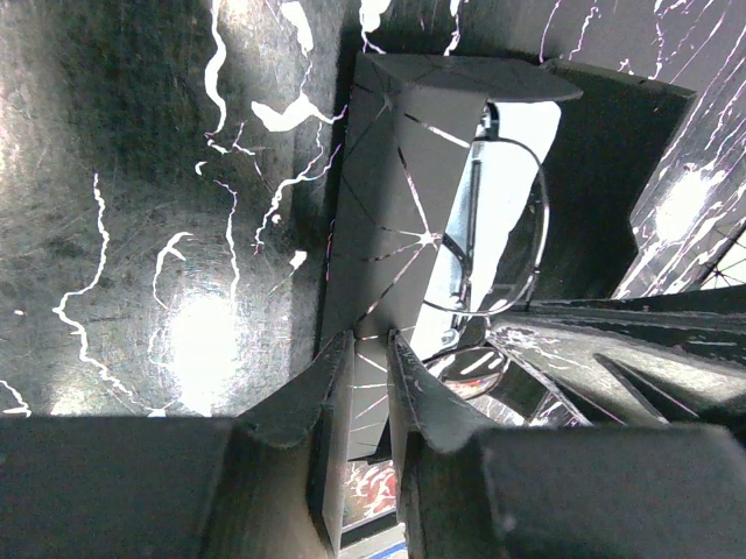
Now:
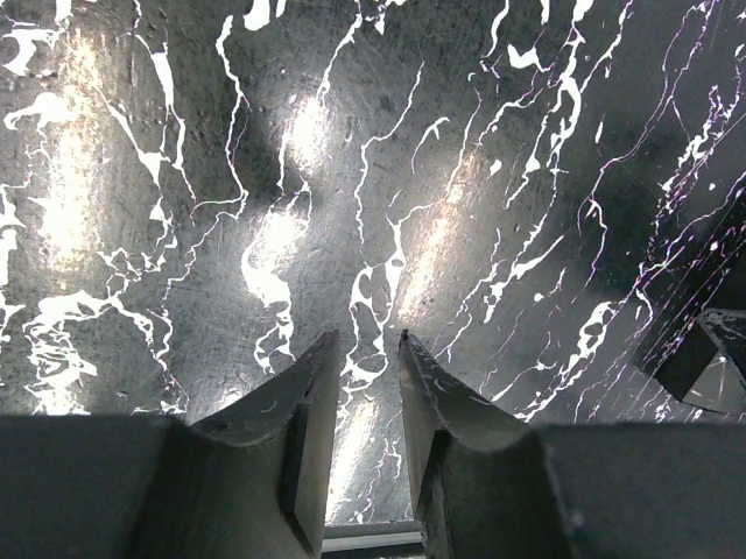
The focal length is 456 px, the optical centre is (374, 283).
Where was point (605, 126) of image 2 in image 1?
hidden
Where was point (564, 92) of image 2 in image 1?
hidden
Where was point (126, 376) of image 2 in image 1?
out of view
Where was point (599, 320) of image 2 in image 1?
hidden
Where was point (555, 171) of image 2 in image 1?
hidden
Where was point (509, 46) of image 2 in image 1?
[254, 104]
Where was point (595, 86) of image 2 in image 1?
hidden
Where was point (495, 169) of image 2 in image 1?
[300, 261]
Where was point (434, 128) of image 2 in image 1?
[170, 251]
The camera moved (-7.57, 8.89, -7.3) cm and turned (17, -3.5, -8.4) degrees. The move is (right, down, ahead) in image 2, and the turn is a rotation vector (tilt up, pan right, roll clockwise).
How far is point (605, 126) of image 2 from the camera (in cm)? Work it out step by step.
Match in image 1: hidden, so can't triangulate
Depth ~ 22.7 cm
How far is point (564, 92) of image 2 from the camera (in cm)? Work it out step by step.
Match in image 1: hidden, so can't triangulate
Depth ~ 21.1 cm
